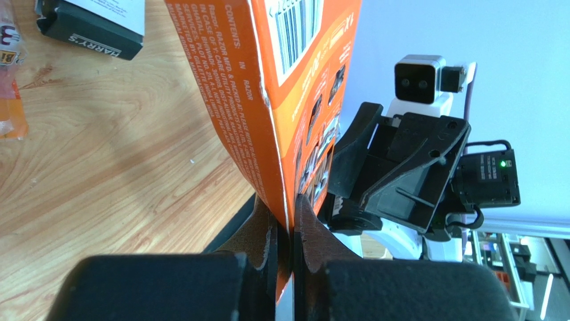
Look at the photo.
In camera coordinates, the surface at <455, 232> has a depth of 14.2 inches.
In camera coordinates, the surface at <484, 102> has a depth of 23.0 inches.
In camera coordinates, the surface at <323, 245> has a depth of 3.2 inches.
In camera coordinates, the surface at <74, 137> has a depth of 8.0 inches.
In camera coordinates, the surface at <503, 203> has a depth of 11.8 inches.
